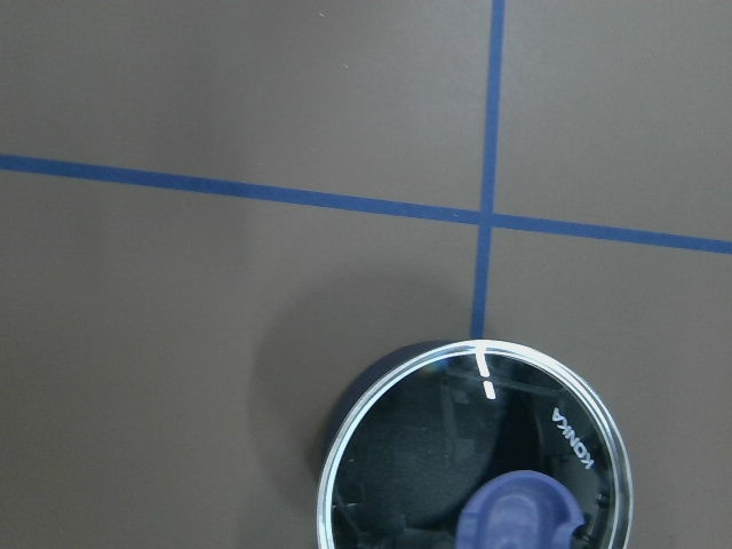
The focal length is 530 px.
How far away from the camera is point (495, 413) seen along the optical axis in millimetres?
369

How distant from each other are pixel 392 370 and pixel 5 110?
298mm

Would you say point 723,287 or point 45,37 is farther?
point 723,287

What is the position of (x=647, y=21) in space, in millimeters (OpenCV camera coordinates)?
(221, -201, 415)

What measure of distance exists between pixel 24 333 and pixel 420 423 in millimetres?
263

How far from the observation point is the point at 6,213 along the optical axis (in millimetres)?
337

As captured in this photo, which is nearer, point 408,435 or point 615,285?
point 408,435

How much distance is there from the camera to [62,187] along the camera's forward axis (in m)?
0.34

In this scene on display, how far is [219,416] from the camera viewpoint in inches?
13.80

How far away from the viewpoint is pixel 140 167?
1.152ft

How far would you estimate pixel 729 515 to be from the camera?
40.4cm

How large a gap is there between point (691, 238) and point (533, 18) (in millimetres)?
208

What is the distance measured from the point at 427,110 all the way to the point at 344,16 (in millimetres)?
88

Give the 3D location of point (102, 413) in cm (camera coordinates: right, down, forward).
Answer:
(-16.9, 8.8, 34.0)

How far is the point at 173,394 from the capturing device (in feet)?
1.14

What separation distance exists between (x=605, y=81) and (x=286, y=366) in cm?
32.1

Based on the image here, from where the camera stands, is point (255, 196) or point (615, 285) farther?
point (615, 285)

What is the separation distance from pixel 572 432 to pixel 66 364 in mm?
326

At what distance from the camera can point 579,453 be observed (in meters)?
0.33

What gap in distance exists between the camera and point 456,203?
1.258ft

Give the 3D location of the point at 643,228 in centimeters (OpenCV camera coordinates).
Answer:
(21.2, -3.7, 40.5)
